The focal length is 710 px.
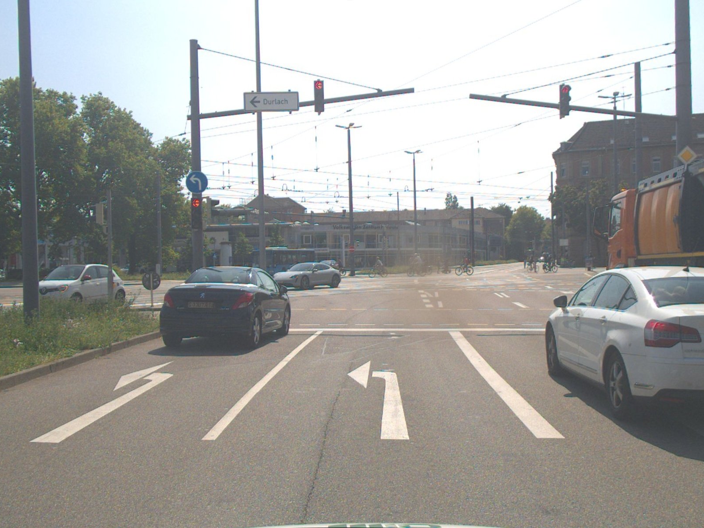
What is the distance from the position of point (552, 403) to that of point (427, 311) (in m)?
14.8

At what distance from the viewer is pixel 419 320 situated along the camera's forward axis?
61.6 feet

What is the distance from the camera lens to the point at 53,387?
28.1 feet

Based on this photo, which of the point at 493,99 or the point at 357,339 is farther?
the point at 493,99

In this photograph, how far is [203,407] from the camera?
24.2 feet

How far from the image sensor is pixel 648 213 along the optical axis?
1383 centimetres

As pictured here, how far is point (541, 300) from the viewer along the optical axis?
1114 inches

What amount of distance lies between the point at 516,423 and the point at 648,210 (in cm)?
863

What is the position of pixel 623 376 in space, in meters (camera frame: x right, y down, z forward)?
(2.69, 1.06, 7.07)

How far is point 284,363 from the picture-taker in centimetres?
1071

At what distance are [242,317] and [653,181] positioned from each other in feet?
27.4

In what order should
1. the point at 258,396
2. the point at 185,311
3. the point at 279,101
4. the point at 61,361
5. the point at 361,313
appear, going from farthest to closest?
the point at 361,313
the point at 279,101
the point at 185,311
the point at 61,361
the point at 258,396

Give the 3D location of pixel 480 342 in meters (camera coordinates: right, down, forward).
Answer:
(2.48, 1.44, 13.76)

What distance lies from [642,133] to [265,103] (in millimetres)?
22063

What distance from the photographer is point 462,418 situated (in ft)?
23.2

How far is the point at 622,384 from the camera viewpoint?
7.11m

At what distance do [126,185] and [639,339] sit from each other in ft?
250

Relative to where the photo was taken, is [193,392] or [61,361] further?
[61,361]

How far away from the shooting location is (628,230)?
600 inches

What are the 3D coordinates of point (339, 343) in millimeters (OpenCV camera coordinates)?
(-228, 1440, 13513)

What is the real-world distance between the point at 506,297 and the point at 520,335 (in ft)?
51.2

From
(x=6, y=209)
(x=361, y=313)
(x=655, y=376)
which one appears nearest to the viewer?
(x=655, y=376)

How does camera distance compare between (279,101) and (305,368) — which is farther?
(279,101)
